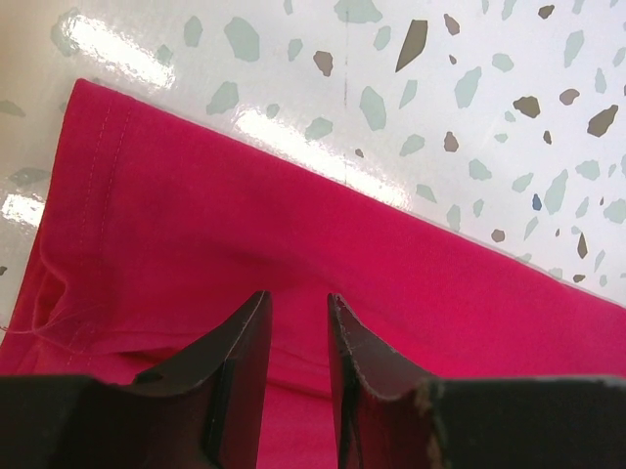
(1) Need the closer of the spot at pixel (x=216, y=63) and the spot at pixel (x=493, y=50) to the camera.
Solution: Going with the spot at pixel (x=216, y=63).
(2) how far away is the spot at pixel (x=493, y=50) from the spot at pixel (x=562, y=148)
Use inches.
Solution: Roughly 2.9 in.
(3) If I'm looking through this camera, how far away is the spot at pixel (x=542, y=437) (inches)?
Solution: 1.2 in from the camera.
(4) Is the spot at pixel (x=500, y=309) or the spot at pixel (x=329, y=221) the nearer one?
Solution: The spot at pixel (x=329, y=221), I think.
